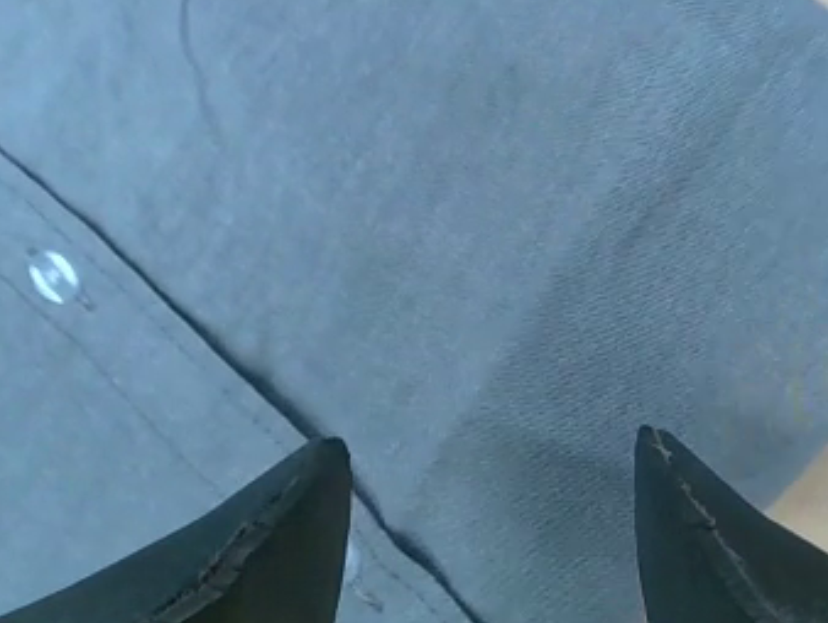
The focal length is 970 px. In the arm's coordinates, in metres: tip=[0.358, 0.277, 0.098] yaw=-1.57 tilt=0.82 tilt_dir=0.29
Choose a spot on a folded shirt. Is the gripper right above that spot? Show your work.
Folded shirt: at (422, 104)
Where the gripper would land: (558, 410)
Gap right in the picture: about -0.026 m
Gap up in the picture: about 0.059 m
Picture right, in the arm's axes = (cos(yaw), sin(yaw)) = (cos(-1.57), sin(-1.57)) = (0.001, -1.000)
Picture up, in the arm's axes = (-sin(yaw), cos(yaw)) = (1.000, 0.001)
Move = gap right * picture right + gap up * picture up = -0.026 * (0.001, -1.000) + 0.059 * (1.000, 0.001) = (0.059, 0.026) m
New position = tip + move = (0.358, 0.277) + (0.059, 0.026) = (0.417, 0.303) m
Distance to move = sqrt(0.059^2 + 0.026^2) = 0.064 m
Lined up (within 0.02 m)? 0.064 >= 0.02, so no
